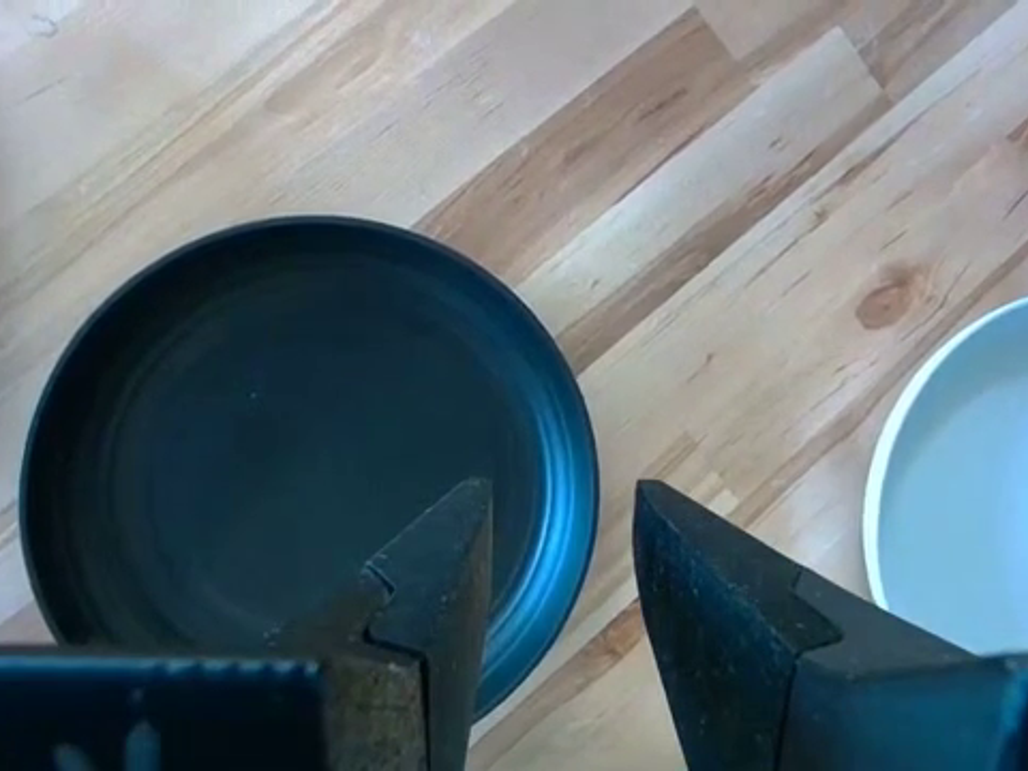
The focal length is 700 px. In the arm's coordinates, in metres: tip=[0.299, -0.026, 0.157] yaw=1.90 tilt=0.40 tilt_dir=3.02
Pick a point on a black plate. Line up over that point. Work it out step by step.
Black plate: at (315, 373)
Going straight down, the gripper lands at: (459, 446)
Gap right in the image ≈ -0.054 m
Gap up in the image ≈ 0.029 m
Image right, in the arm's axes = (cos(yaw), sin(yaw)) = (cos(1.90), sin(1.90)) = (-0.323, 0.946)
Image up, in the arm's axes = (-sin(yaw), cos(yaw)) = (-0.946, -0.323)
Move = gap right × image right + gap up × image up = -0.054 × (-0.323, 0.946) + 0.029 × (-0.946, -0.323) = (-0.010, -0.060) m
New position = tip + move = (0.299, -0.026) + (-0.010, -0.060) = (0.289, -0.086) m
Length of the move = √((-0.010)² + (-0.060)²) = 0.061 m
Lined up before the move (within 0.02 m)? 0.061 ≥ 0.02, so no
